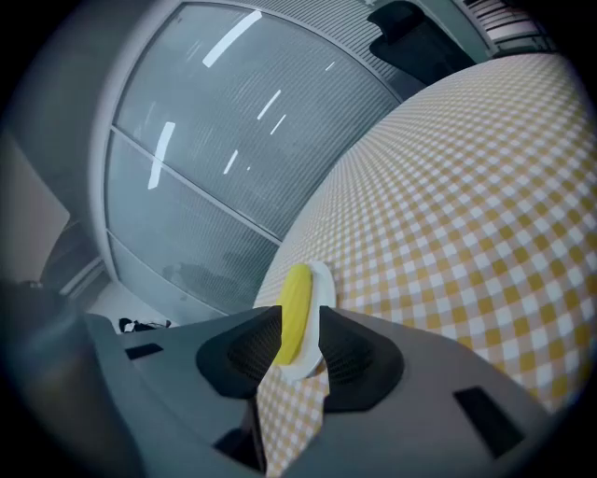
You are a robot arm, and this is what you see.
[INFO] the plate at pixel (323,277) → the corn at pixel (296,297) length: 50 millimetres
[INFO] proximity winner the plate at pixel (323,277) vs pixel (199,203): The plate at pixel (323,277)
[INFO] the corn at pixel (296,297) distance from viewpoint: 192 millimetres
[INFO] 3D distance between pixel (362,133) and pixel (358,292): 773 millimetres
